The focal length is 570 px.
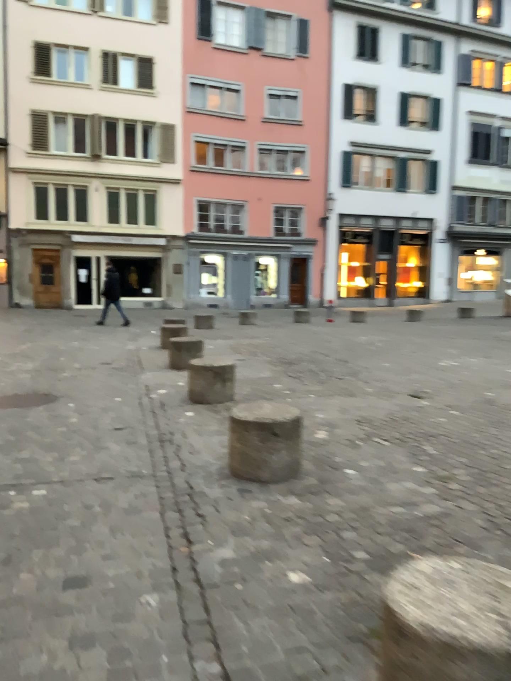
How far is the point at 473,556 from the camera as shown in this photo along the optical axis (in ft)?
8.77

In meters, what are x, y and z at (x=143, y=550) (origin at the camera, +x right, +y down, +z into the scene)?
(-0.53, 1.04, 2.74)

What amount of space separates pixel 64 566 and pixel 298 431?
1653 millimetres

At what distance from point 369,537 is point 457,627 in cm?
146

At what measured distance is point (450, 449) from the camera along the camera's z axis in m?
4.26

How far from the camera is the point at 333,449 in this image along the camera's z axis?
4328mm

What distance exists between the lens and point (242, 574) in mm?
2527

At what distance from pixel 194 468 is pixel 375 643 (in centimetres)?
208

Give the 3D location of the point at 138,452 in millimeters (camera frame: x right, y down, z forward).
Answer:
(-867, 891, 4266)

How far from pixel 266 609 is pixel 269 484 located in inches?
53.0

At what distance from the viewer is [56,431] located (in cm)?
471

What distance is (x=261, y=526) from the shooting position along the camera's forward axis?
3014 mm

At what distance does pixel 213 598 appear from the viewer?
7.69 ft

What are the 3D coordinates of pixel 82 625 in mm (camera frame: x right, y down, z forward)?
(-645, 1096, 2141)

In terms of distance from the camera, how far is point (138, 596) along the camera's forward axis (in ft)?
7.70

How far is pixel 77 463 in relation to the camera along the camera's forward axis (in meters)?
3.95
